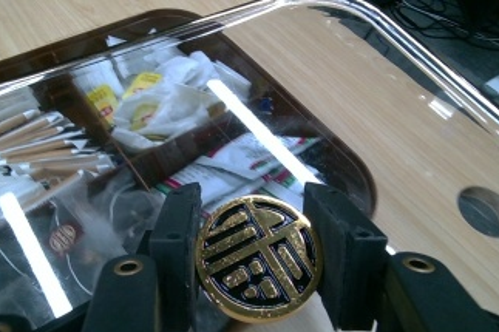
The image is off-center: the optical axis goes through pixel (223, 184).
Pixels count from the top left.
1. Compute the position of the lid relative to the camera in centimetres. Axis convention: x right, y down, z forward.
(2.4, -7.0, 27.4)
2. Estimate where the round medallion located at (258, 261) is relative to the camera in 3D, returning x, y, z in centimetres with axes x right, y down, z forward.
(0.9, 1.9, 8.1)
